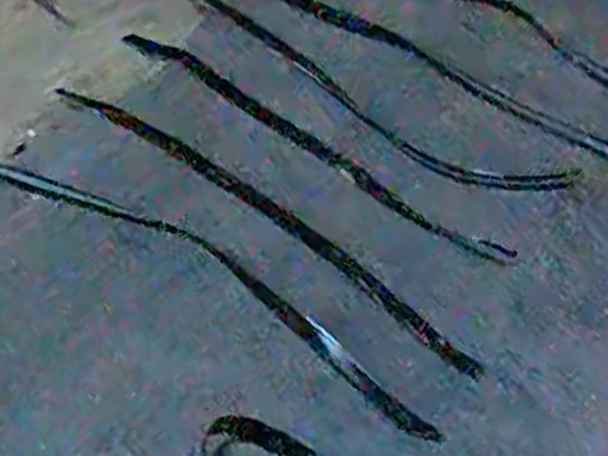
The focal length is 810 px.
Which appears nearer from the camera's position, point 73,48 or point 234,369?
point 234,369

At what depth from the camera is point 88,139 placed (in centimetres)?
76.9

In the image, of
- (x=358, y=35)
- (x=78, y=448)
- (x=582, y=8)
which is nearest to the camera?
(x=78, y=448)

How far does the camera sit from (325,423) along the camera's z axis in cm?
59.0

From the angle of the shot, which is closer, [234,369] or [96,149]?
[234,369]

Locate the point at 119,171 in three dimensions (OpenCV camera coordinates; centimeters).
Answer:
(-16.6, -5.1, 73.5)

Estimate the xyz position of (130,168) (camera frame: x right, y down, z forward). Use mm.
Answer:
(-157, -54, 737)

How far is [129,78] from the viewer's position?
0.805 m

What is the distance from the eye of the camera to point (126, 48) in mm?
849

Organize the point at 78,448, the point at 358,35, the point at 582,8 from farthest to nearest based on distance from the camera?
the point at 358,35, the point at 582,8, the point at 78,448

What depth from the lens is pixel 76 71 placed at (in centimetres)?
85.3

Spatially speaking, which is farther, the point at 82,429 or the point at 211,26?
the point at 211,26

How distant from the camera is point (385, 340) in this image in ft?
2.074

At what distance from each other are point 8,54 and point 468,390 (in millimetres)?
595

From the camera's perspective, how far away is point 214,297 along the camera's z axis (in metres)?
0.660

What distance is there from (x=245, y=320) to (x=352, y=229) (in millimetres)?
116

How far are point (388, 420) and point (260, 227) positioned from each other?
7.69 inches

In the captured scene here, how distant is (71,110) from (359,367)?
15.64 inches

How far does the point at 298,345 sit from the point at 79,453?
0.178m

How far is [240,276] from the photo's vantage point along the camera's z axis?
0.664 metres

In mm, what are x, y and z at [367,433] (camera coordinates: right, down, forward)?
(46, 150, 586)

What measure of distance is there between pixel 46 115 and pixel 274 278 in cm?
31.4

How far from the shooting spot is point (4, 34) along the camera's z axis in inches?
34.22
